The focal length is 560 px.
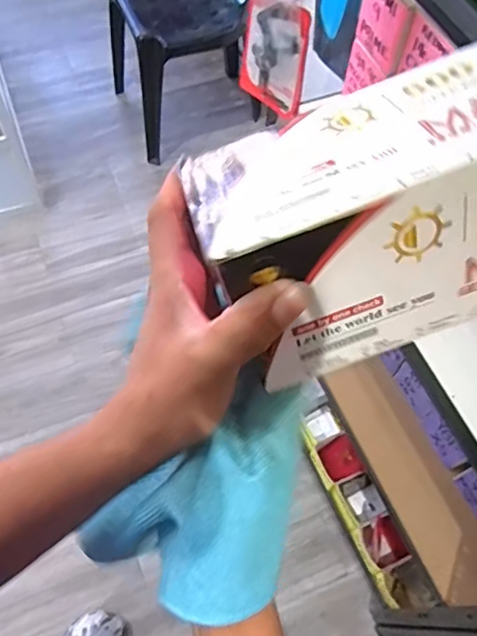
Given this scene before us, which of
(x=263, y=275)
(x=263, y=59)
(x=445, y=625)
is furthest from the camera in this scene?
(x=445, y=625)

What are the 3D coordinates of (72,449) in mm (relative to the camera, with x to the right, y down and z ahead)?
(-88, 70, 296)

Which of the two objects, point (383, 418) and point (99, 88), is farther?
point (99, 88)

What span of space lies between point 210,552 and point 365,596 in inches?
46.17

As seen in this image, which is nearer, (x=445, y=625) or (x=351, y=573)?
(x=445, y=625)

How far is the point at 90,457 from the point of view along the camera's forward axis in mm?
293

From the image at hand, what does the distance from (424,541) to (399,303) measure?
0.775m

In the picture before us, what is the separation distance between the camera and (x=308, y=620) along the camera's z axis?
4.165ft

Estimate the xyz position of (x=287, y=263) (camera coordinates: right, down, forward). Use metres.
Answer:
(0.021, -0.023, 0.244)

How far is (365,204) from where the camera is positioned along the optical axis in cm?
23.7

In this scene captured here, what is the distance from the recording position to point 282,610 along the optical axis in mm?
1291

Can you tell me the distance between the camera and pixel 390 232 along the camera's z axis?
0.246 meters

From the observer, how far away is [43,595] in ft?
4.129

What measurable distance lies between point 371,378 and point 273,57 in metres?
0.561

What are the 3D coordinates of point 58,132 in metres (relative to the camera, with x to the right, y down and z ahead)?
(-0.624, -0.643, 1.947)

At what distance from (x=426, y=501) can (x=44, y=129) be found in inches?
67.24

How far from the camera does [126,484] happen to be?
32.4cm

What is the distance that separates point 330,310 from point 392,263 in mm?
36

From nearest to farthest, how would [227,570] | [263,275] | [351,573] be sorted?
[263,275] < [227,570] < [351,573]

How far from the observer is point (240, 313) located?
0.814ft

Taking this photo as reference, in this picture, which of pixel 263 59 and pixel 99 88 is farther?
pixel 99 88

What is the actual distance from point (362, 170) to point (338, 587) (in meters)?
1.266

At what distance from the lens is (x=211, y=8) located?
5.397 feet
